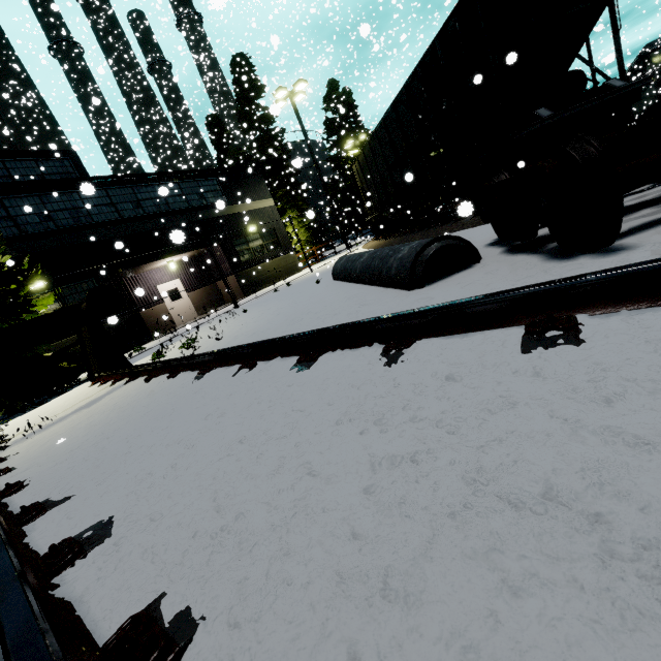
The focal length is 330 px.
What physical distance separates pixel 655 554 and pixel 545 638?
28cm

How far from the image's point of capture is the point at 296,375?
2.48m

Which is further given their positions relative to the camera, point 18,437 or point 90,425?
point 18,437

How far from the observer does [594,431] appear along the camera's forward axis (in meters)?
0.98

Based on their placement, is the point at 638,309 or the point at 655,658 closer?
the point at 655,658

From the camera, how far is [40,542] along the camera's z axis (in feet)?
5.27

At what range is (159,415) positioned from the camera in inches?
117

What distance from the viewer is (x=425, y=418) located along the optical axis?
1.38 m

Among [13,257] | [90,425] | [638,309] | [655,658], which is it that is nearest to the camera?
[655,658]

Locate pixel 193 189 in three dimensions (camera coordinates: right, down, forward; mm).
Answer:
(-7900, -8138, 19078)

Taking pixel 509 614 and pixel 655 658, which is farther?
pixel 509 614

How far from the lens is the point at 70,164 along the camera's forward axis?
17.2 meters

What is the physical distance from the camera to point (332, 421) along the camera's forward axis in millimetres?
1683

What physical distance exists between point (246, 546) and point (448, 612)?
0.67 metres

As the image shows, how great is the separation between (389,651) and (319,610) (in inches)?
7.5

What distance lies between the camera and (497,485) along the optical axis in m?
0.95

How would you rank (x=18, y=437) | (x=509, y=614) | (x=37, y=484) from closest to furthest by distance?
(x=509, y=614) < (x=37, y=484) < (x=18, y=437)

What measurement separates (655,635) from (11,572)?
175cm

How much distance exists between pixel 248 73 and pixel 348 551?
39.0m

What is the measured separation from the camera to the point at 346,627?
727 mm

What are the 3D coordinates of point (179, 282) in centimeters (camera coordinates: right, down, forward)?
(-895, -284, 1955)

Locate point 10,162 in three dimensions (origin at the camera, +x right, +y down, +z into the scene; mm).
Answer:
(-14901, -7823, 15406)

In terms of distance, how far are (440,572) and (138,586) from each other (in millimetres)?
987
